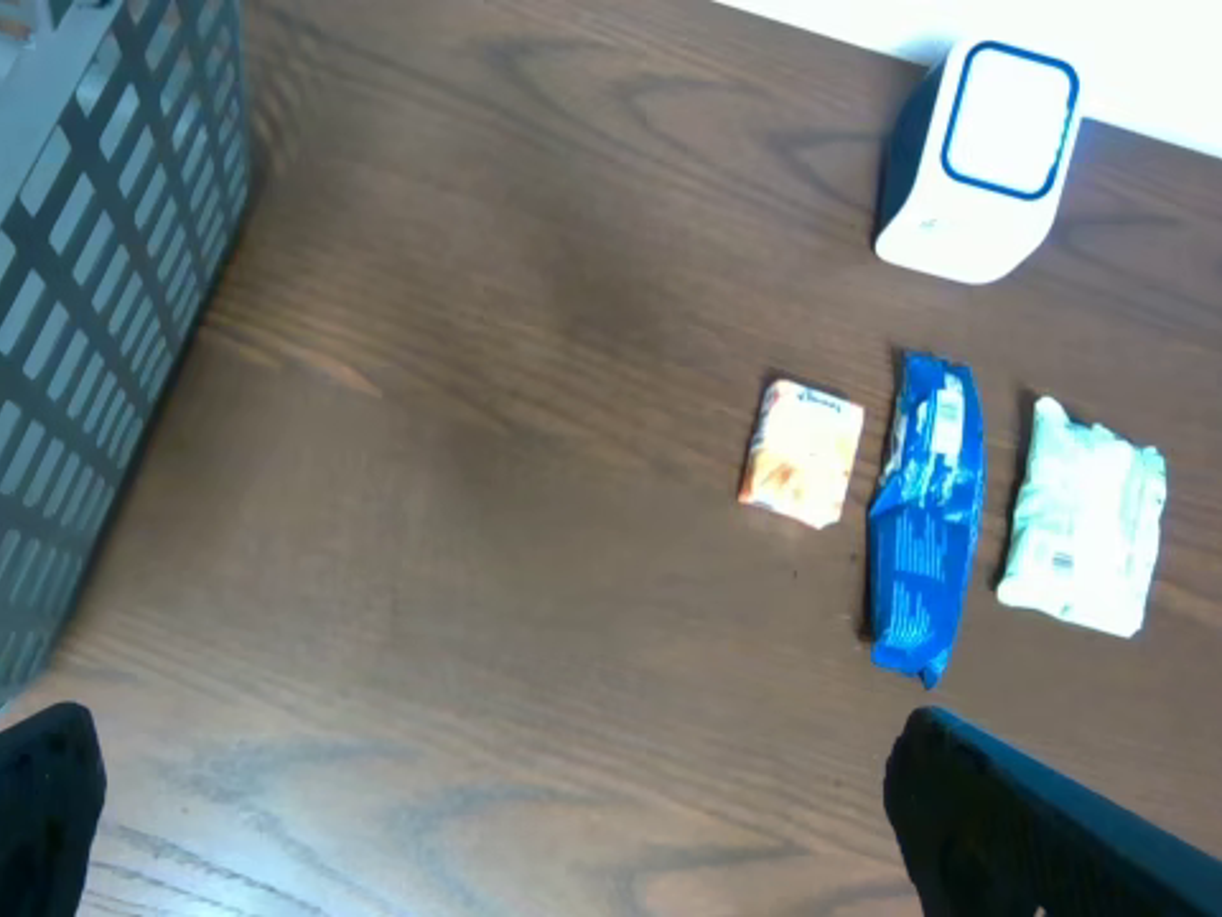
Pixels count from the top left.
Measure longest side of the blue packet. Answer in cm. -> about 18.5 centimetres
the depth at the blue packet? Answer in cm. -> about 47.3 centimetres
